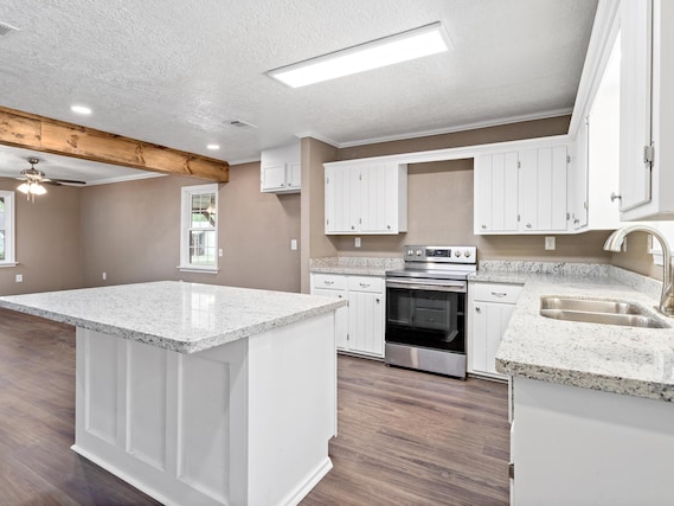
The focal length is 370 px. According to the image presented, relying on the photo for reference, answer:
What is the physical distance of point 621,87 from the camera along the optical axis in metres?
1.23

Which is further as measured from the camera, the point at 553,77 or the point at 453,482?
the point at 553,77

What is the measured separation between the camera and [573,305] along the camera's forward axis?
2170mm

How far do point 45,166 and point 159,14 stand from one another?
5.30m

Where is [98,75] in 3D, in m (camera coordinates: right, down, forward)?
(-1.73, -1.29, 2.69)

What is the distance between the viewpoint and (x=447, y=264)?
154 inches

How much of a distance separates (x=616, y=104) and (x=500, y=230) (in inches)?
59.4

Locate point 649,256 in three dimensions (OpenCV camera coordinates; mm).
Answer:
(1804, 21, 2161)

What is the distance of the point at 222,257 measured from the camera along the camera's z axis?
226 inches

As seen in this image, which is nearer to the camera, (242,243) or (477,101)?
(477,101)

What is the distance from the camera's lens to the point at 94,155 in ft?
13.4

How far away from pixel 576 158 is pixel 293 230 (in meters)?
3.30

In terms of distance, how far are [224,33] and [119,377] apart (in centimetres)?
199

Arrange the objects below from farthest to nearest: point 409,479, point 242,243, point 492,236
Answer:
point 242,243
point 492,236
point 409,479

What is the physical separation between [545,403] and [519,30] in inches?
84.2

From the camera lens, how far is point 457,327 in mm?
3273

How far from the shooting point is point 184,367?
63.6 inches

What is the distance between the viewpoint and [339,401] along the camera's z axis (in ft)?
9.27

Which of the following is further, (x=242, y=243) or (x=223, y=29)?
(x=242, y=243)

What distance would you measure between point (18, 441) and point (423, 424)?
2.54 m

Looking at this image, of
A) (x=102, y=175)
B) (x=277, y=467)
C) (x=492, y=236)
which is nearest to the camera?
(x=277, y=467)

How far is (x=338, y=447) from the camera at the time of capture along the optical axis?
86.5 inches

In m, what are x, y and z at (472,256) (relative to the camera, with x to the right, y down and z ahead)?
(1.38, 0.04, 3.81)
